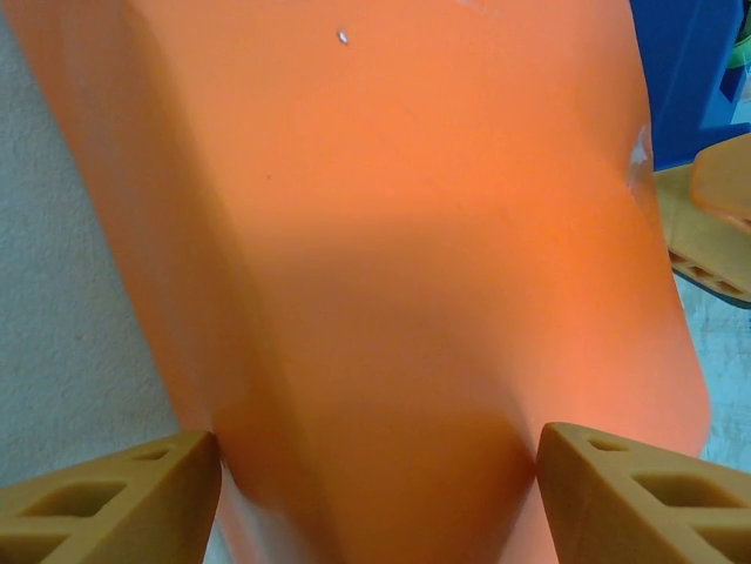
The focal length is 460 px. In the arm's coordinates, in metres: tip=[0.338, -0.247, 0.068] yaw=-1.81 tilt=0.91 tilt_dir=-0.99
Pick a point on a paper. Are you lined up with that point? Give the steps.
Paper: pixel (387, 235)
Where the gripper would land if lowered straight down: (374, 446)
Error right in the image ≈ -0.017 m, after correcting for the viewing angle (in raw pixels, the point is right of the landing spot)
Error up in the image ≈ 0.037 m
Image right, in the arm's axes = (cos(yaw), sin(yaw)) = (cos(-1.81), sin(-1.81)) = (-0.237, -0.972)
Image up, in the arm's axes = (-sin(yaw), cos(yaw)) = (0.972, -0.237)
Move = error right * image right + error up * image up = -0.017 * (-0.237, -0.972) + 0.037 * (0.972, -0.237) = (0.040, 0.008) m
Goal = tip + move = (0.338, -0.247) + (0.040, 0.008) = (0.378, -0.239) m
Distance to move = sqrt(0.040^2 + 0.008^2) = 0.041 m
Lined up (within 0.02 m)? 0.041 >= 0.02, so no
